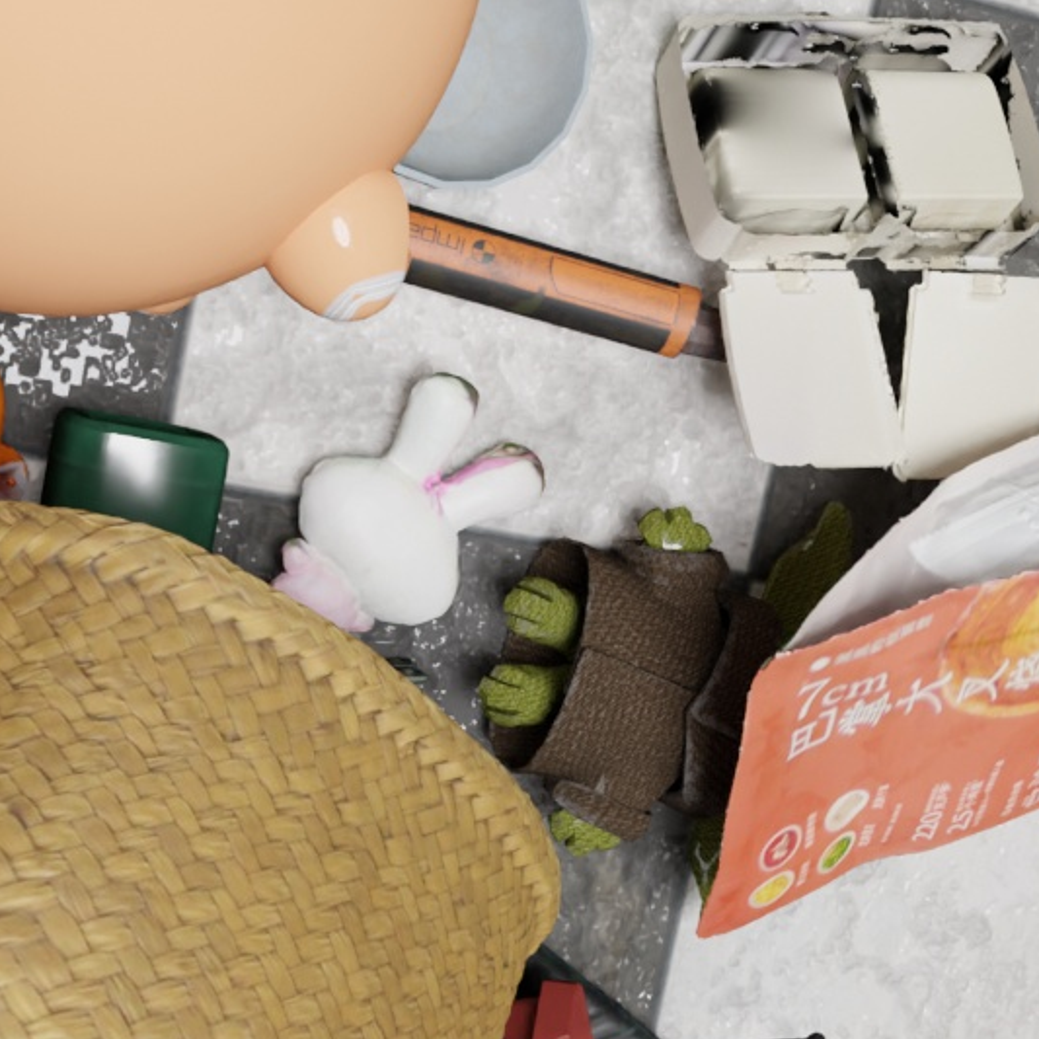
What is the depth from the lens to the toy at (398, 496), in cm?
68.5
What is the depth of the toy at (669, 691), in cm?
69.9
